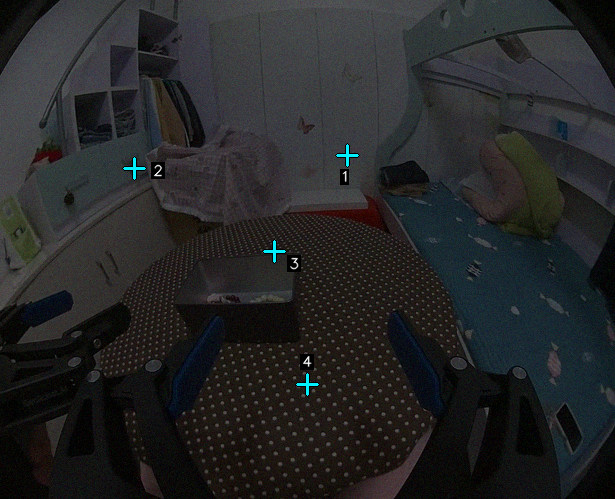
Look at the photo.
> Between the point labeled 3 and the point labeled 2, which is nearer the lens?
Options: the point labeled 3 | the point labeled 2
the point labeled 3
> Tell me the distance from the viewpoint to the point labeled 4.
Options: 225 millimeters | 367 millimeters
225 millimeters
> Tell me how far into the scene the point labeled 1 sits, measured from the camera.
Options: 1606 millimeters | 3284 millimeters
1606 millimeters
